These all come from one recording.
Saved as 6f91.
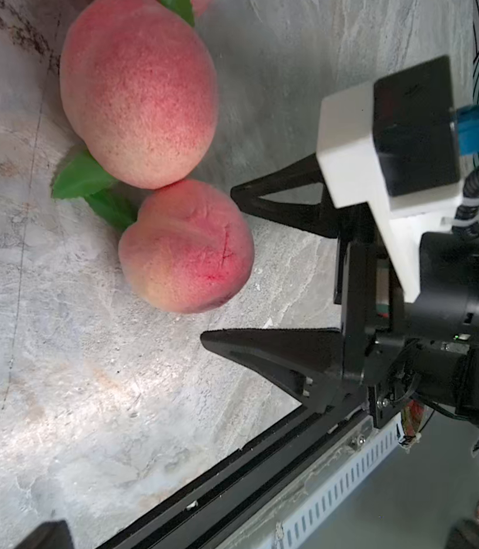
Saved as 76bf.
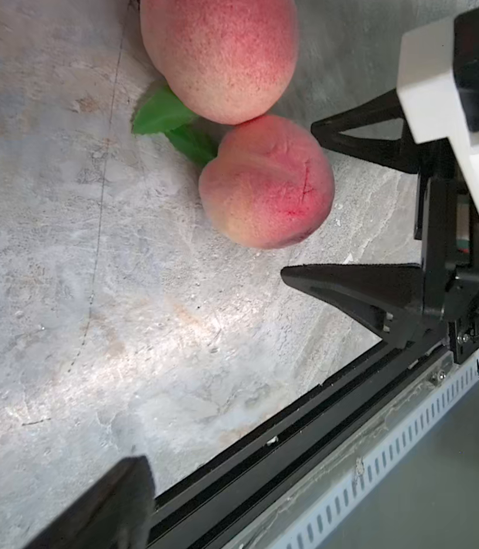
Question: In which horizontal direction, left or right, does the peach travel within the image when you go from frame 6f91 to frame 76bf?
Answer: right

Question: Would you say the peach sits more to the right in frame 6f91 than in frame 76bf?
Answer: no

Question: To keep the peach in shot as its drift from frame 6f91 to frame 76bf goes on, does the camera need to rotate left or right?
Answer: right

